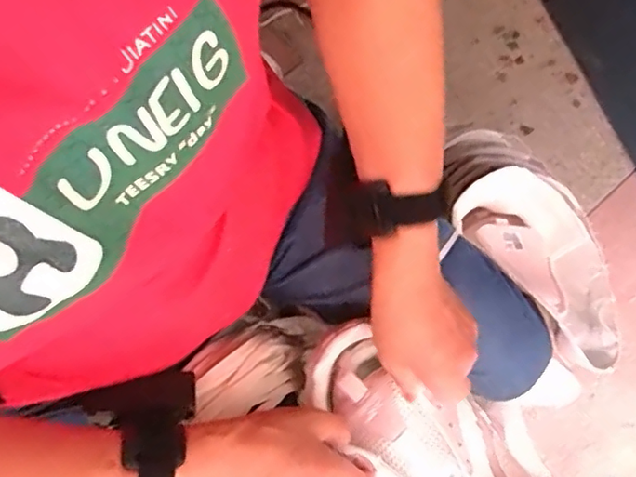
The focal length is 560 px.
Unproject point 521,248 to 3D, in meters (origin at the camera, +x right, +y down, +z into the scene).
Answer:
(0.221, 0.011, 0.591)

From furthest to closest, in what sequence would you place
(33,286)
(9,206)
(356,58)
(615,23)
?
(615,23)
(356,58)
(33,286)
(9,206)

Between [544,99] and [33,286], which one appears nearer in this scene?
[33,286]

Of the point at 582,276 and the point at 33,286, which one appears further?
the point at 582,276

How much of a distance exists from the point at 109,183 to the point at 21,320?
66mm

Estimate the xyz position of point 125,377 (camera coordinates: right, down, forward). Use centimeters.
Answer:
(-12.8, 9.4, 38.9)

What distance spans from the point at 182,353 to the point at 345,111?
0.675ft

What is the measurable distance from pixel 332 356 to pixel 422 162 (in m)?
0.200

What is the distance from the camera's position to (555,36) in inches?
38.96

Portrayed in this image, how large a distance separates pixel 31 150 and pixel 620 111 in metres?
0.954

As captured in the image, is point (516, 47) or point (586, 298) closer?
point (586, 298)

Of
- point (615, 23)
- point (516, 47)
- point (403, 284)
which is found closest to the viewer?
point (403, 284)

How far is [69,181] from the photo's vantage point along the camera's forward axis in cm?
22.6

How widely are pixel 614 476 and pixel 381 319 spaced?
0.642m

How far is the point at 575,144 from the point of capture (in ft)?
3.073

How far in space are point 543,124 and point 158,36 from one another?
87.3 centimetres

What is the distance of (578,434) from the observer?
0.810 metres

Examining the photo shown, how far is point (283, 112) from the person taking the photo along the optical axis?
40.6cm

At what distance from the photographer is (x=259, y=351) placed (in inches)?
18.03

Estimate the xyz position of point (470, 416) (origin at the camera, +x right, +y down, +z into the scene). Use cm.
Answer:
(13.1, 15.3, 46.6)

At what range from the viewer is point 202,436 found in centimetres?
35.4

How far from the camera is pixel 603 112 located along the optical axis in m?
0.943

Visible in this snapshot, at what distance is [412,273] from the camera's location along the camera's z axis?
1.169 ft
